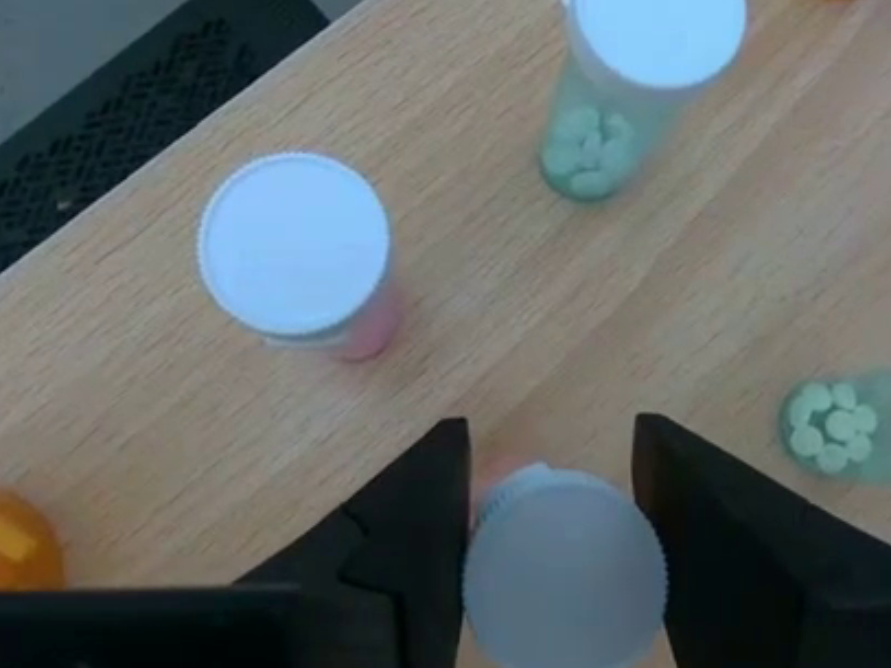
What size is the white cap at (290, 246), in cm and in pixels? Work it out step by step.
Physical span: about 2.5 cm
Opposite edges: (198, 246), (388, 246)
Span in pixels = 388 - 198 = 190 px
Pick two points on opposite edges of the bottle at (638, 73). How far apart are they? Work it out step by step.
Physical span: about 2.3 cm
Opposite edges: (565, 11), (682, 110)
Span in pixels = sqrt((682 - 565)^2 + (110 - 11)^2) = 153 px
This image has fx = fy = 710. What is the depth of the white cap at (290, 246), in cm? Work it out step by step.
Depth = focal length * physical span / span in pixels = 710 * 2.5 / 190 = 9.3 cm
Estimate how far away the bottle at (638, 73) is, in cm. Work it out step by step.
Depth = focal length * physical span / span in pixels = 710 * 2.3 / 153 = 10.7 cm
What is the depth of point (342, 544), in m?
0.067
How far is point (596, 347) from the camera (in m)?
0.159
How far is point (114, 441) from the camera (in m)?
0.150
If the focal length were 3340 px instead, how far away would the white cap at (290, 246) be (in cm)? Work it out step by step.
Depth = focal length * physical span / span in pixels = 3340 * 2.5 / 190 = 43.9 cm
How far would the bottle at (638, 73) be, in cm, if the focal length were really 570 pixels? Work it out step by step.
Depth = focal length * physical span / span in pixels = 570 * 2.3 / 153 = 8.6 cm
